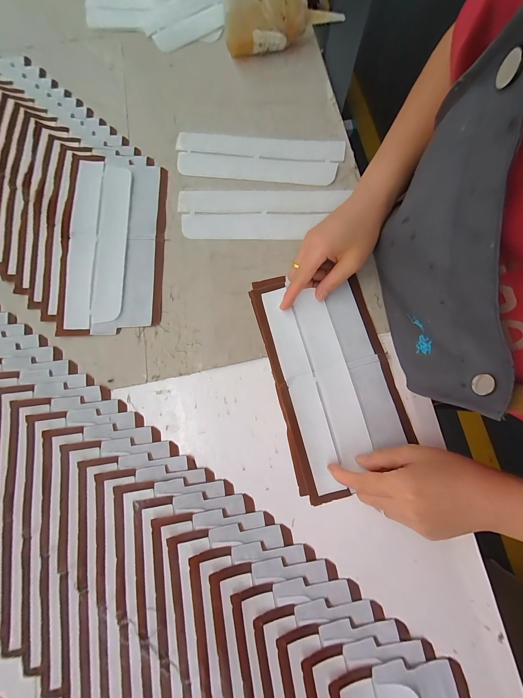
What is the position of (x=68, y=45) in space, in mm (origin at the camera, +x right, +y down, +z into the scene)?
(-303, -476, 386)

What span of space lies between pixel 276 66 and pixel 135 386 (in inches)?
19.53

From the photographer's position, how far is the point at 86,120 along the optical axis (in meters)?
0.359

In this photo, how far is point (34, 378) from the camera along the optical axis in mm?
286

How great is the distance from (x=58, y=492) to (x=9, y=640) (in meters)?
0.138

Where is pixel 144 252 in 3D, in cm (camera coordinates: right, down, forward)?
(-15.1, -12.5, 31.8)

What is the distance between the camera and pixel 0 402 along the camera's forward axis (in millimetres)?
276

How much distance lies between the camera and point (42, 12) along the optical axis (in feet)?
1.278

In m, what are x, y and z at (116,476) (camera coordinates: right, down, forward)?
(-0.156, 0.137, 0.264)

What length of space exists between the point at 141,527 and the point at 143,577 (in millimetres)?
44

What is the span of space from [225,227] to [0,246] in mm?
287

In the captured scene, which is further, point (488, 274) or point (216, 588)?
point (216, 588)

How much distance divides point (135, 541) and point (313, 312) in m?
0.306

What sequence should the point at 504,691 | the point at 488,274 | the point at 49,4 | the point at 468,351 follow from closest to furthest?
the point at 488,274
the point at 468,351
the point at 504,691
the point at 49,4

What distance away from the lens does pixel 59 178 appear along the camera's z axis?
0.325m

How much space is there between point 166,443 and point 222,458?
0.212 ft

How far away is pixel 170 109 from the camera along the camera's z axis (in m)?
0.355

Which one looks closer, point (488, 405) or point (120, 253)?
point (488, 405)

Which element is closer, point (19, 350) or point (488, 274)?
point (488, 274)

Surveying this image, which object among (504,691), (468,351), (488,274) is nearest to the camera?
(488,274)

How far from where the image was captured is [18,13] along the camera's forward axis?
385mm

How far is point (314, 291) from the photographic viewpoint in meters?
0.284

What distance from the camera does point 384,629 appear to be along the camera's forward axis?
237 mm
